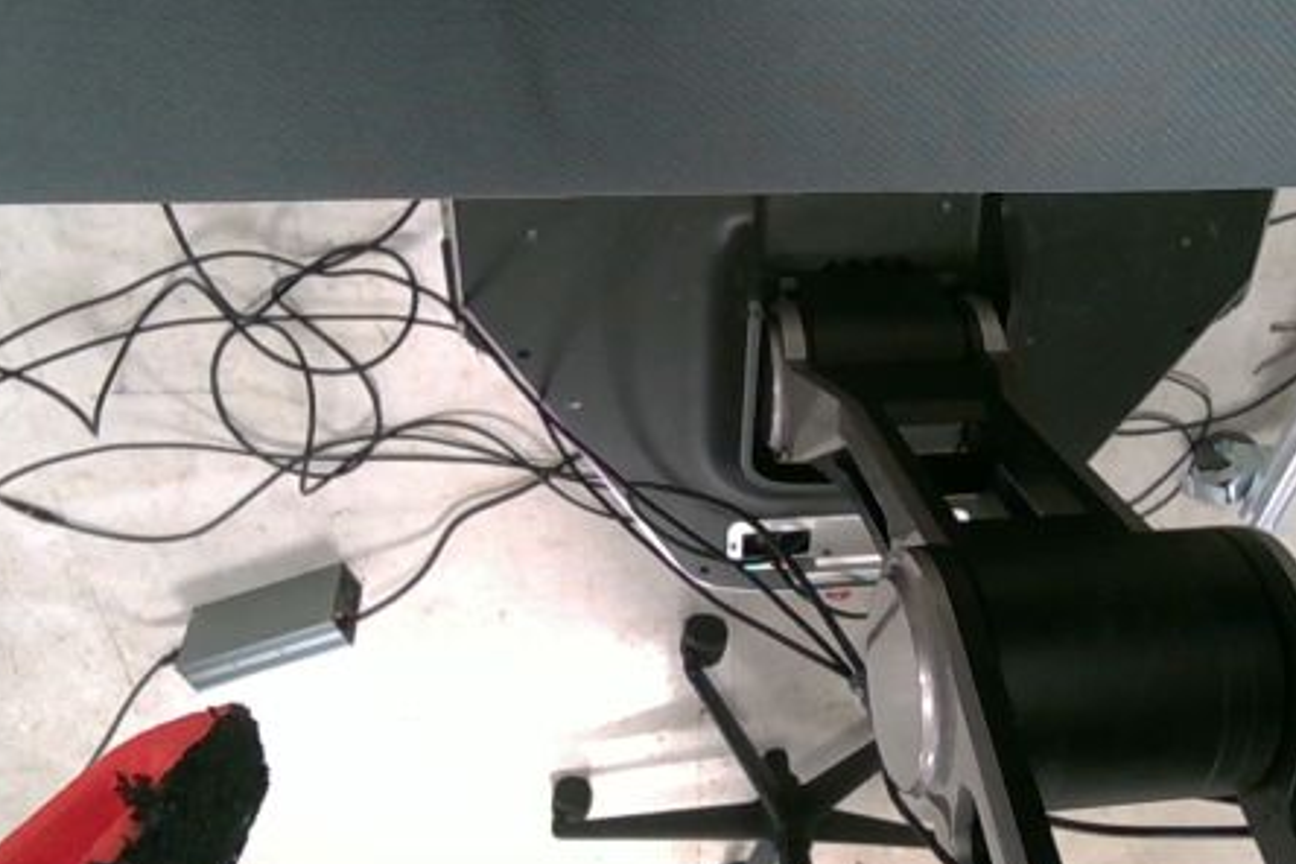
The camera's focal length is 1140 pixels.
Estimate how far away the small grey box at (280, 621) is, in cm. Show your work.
Physical size ≈ 22.6 cm
Edge pixels: (177, 654), (361, 596)
Size in pixels = √((361 - 177)² + (654 - 596)²) = 193 px
Depth = focal length · physical size / size in pixels = 1140 · 22.6 / 193 = 133.5 cm
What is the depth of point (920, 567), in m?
0.492
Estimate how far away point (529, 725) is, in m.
1.579
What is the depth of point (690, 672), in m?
1.494
